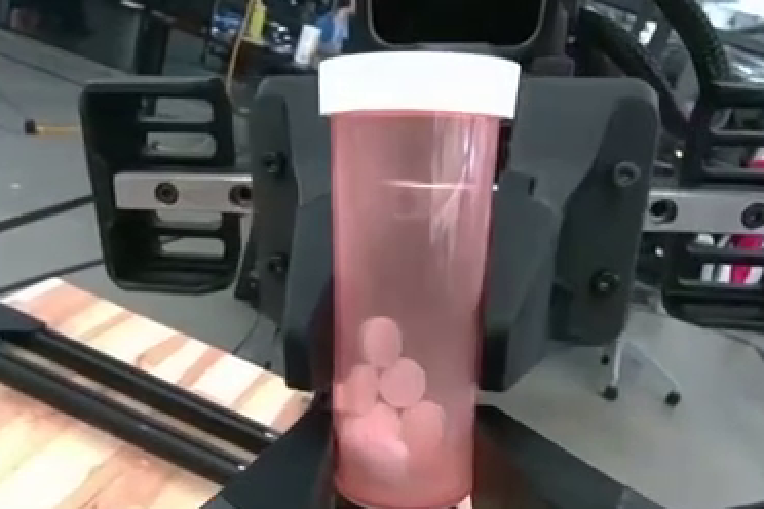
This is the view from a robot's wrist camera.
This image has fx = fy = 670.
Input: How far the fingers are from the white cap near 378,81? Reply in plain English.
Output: The distance separating the white cap near 378,81 from the fingertips is 2.2 inches.
